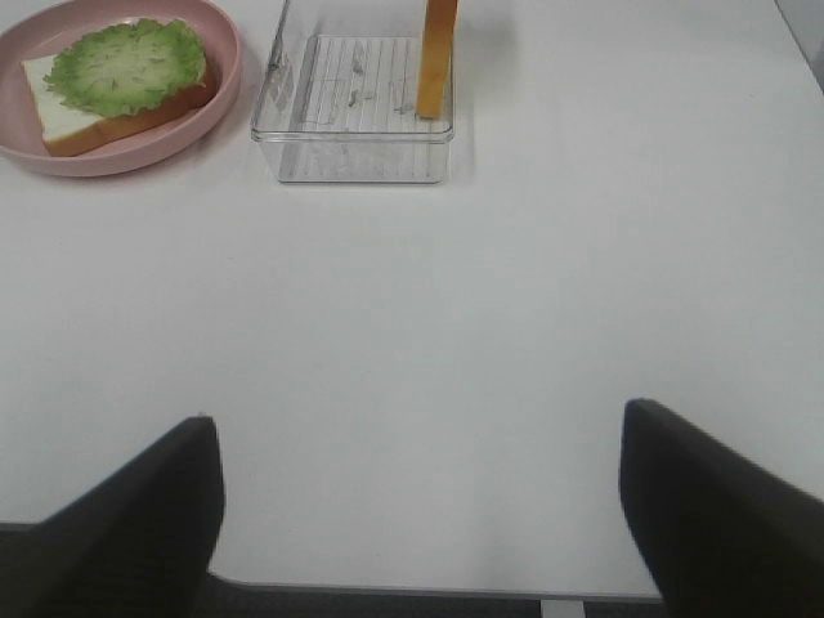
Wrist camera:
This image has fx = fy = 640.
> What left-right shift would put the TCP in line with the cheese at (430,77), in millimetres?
Right: 20 millimetres
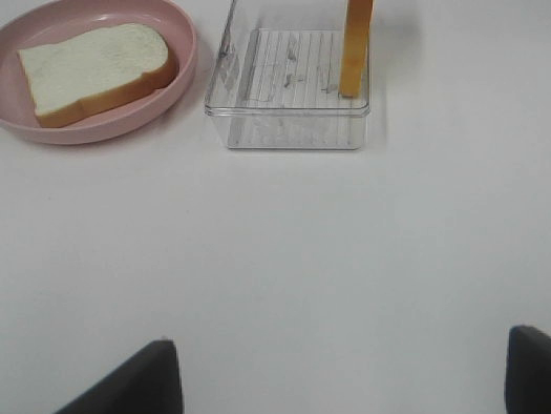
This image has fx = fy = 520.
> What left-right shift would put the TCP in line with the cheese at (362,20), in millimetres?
Right: 28 millimetres
